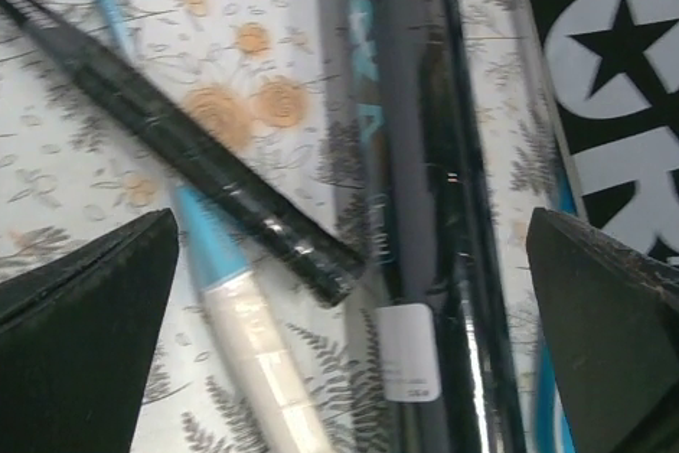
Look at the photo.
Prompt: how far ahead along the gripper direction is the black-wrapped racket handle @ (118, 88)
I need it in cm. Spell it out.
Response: eleven centimetres

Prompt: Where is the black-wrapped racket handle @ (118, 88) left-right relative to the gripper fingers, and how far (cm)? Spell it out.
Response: left: ten centimetres

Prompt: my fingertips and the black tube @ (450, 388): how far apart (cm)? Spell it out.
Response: seventeen centimetres

